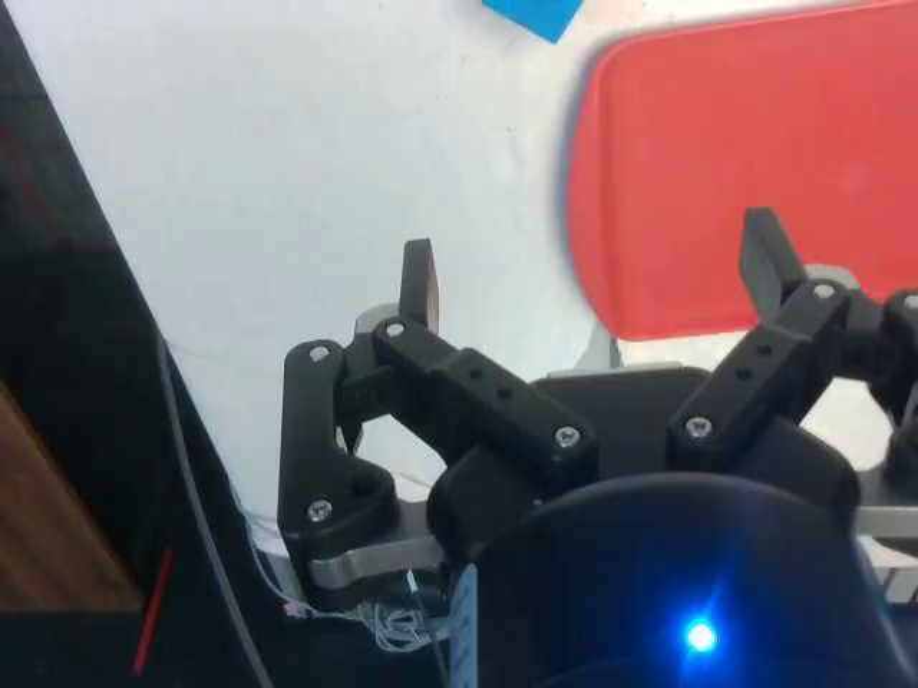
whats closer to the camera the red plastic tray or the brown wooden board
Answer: the red plastic tray
